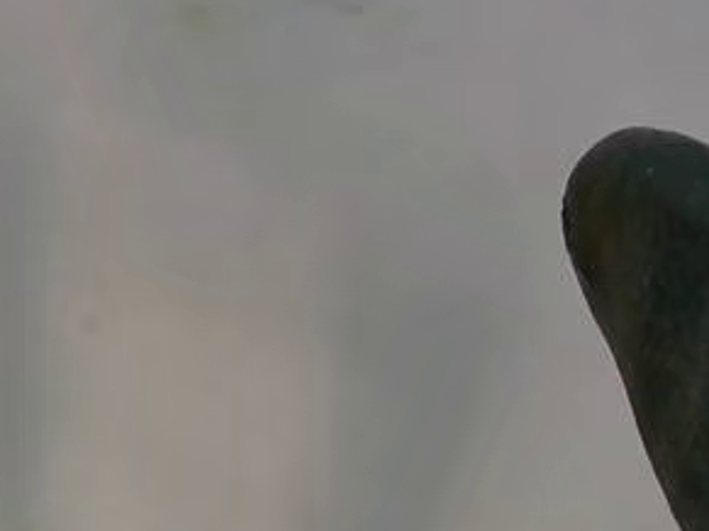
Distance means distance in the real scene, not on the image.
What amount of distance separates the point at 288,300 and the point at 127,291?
110 mm

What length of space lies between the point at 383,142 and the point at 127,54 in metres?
0.14

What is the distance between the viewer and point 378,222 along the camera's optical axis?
48.6cm

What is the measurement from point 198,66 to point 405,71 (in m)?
0.10

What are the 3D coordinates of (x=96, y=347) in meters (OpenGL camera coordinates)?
(-0.166, -0.053, -0.632)

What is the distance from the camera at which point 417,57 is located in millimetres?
425

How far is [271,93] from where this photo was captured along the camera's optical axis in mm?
464

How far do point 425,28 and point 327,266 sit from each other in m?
0.15

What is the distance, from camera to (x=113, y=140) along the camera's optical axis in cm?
51.9

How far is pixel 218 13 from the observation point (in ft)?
1.47

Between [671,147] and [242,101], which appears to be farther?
[242,101]

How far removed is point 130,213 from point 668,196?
483 millimetres

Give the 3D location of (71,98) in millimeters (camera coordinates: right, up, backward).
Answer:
(-151, 89, -512)

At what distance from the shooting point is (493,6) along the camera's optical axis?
0.40 metres

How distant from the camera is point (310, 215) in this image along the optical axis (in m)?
0.50

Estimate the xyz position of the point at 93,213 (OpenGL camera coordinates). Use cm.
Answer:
(-15.0, 2.9, -55.8)

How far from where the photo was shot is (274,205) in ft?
1.66

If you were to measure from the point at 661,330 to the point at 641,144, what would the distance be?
1.9cm

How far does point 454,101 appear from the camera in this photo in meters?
0.43
